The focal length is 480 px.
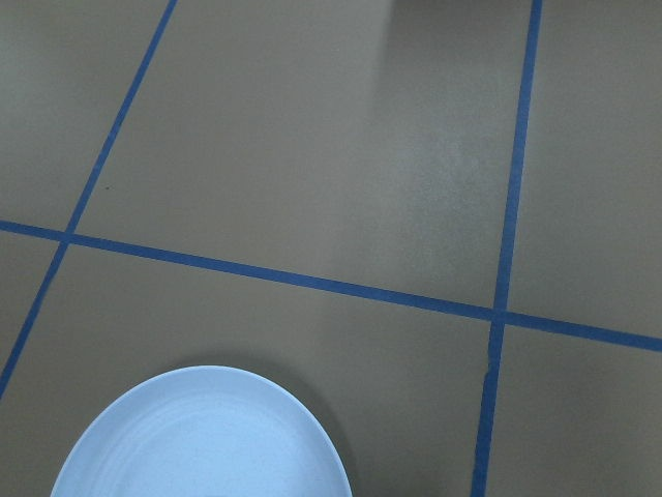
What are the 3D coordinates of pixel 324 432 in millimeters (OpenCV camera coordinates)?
(-5, 133, 343)

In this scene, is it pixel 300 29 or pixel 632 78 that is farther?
pixel 300 29

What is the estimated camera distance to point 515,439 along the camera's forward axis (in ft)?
1.141

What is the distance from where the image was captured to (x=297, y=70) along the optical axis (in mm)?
486

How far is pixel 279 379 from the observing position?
387mm

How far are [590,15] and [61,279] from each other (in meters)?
0.562

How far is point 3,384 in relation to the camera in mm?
421

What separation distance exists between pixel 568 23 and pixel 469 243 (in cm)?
24.7

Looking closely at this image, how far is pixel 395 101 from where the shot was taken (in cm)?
45.6

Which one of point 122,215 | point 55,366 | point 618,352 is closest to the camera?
point 618,352

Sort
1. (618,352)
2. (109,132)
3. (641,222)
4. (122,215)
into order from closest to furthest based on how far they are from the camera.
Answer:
1. (618,352)
2. (641,222)
3. (122,215)
4. (109,132)

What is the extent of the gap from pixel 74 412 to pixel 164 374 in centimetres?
10.0

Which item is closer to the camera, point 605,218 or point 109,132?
point 605,218

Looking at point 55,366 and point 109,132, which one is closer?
point 55,366

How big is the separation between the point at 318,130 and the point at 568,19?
265 millimetres

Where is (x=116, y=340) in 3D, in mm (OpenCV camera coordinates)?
(-189, 82, 418)

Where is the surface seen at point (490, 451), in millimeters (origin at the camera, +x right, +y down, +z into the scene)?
(116, 149, 347)

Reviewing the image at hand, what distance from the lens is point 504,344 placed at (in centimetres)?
37.0

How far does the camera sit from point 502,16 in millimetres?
470

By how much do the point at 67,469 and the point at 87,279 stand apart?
0.163 metres

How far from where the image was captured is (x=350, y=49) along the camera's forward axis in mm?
485

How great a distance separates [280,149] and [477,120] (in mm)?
184

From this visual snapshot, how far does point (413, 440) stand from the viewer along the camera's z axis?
1.172ft
